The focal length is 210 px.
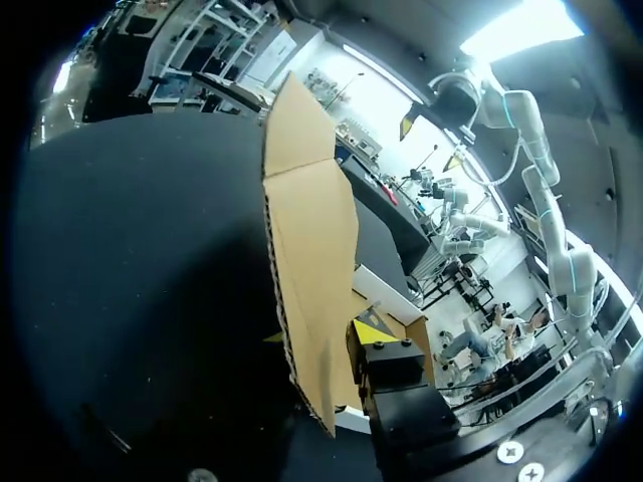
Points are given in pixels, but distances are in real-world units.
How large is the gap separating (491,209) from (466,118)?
5.116 meters

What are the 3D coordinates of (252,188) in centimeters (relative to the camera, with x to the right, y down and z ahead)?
(-12.9, -9.9, 32.2)

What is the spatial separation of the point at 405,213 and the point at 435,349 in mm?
1666

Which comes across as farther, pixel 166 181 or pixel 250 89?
pixel 250 89

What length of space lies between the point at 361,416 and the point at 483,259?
5.890 meters

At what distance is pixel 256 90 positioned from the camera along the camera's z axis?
3.678 feet

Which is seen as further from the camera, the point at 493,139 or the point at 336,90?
the point at 336,90

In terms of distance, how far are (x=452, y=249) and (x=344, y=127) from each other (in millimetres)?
3405

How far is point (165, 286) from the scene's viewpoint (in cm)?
13.1

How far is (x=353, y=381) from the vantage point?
0.185 meters

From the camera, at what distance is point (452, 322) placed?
295.8 centimetres

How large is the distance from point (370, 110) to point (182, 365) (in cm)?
475.6

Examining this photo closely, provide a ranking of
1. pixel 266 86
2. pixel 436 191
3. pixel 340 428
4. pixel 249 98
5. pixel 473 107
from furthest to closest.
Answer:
pixel 266 86, pixel 436 191, pixel 249 98, pixel 473 107, pixel 340 428

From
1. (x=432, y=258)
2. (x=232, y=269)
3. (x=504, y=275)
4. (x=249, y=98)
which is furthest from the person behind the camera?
(x=504, y=275)

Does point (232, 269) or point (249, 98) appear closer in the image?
point (232, 269)

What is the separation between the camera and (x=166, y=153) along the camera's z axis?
224 millimetres

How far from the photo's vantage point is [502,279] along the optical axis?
4370mm

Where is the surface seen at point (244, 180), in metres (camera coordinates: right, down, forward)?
(-0.145, -0.115, 0.322)

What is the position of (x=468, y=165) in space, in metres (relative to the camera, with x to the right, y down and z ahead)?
(3.054, -1.848, 3.709)

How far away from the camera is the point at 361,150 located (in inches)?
157.97

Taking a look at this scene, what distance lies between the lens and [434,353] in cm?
188.3

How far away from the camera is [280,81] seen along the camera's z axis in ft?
10.505

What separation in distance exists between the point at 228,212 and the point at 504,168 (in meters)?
4.809
